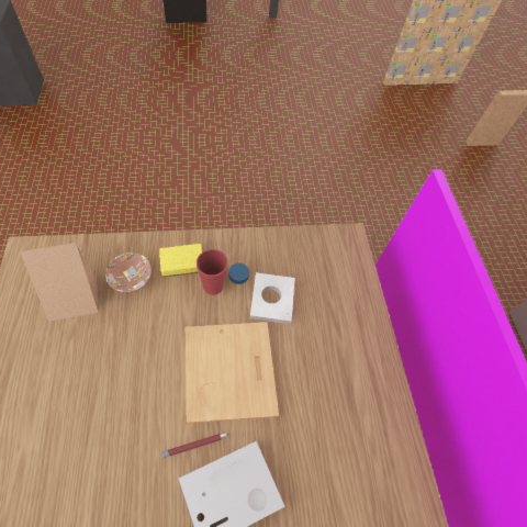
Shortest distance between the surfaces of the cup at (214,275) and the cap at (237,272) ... 0.017 m
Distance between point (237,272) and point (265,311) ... 0.117 m
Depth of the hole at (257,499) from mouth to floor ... 0.011 m
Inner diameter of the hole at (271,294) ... 0.046 m
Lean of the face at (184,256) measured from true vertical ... 90°
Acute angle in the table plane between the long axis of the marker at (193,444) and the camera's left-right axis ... 19°
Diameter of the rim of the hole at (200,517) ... 0.014 m
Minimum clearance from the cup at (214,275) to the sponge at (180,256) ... 0.017 m
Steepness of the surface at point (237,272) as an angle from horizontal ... 1°
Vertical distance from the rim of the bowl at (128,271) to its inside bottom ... 0.029 m
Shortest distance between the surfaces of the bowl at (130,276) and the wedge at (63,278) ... 0.028 m
